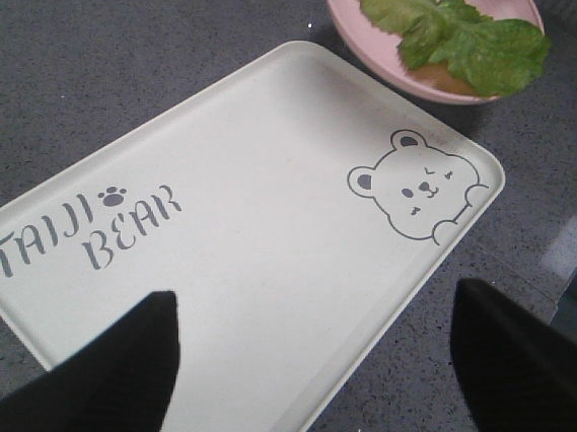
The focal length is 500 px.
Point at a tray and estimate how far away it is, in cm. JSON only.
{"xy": [265, 200], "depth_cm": 41.6}
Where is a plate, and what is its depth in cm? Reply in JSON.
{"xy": [372, 45], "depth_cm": 44.5}
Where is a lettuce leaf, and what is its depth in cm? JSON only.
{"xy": [497, 56], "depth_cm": 43.7}
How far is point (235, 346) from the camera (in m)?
0.340
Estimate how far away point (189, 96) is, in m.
0.483
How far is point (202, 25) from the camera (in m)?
0.555
